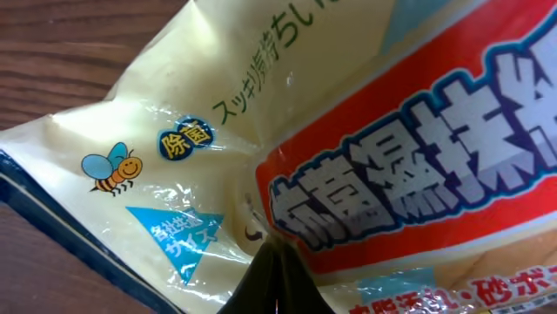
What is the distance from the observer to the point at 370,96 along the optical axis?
8.4 centimetres

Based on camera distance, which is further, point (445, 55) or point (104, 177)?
point (104, 177)

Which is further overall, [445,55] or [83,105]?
[83,105]

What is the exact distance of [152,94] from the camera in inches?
4.28

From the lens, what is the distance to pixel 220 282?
12.3 centimetres

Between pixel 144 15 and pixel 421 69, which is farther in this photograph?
pixel 144 15

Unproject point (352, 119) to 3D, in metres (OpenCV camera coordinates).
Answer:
(0.023, -0.011, 0.087)

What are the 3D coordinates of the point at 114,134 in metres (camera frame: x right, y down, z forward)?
(-0.067, -0.009, 0.116)

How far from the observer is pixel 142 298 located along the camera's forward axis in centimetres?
14.3

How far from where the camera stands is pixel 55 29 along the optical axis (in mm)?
116

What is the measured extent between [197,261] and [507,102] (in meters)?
0.124

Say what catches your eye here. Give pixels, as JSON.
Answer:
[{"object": "packet film", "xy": [218, 157]}]

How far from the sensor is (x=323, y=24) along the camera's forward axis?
8.8 centimetres

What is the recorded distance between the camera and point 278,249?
0.088 m

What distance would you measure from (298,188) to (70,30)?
0.112 metres

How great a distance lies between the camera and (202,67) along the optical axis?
105 mm

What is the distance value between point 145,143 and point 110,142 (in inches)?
0.65

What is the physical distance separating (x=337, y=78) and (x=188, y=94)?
5.6cm
